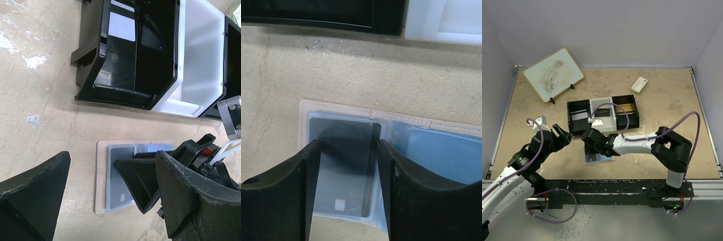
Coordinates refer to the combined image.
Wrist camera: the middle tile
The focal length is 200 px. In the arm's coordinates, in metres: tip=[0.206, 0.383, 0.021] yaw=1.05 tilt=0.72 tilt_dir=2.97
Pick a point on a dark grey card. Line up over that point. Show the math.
Dark grey card: at (342, 135)
Going straight down, the gripper lands at: (350, 142)
Offset right in the image ≈ -0.007 m
Offset up in the image ≈ 0.004 m
Image right, in the arm's axes = (cos(yaw), sin(yaw)) = (cos(1.05), sin(1.05)) = (0.498, 0.867)
Image up, in the arm's axes = (-sin(yaw), cos(yaw)) = (-0.867, 0.498)
Move = offset right × image right + offset up × image up = -0.007 × (0.498, 0.867) + 0.004 × (-0.867, 0.498) = (-0.007, -0.004) m
Target = tip + move = (0.206, 0.383) + (-0.007, -0.004) = (0.199, 0.379) m
Distance to move = √((-0.007)² + (-0.004)²) = 0.008 m
Already lined up (within 0.02 m)? 0.008 < 0.02, so yes
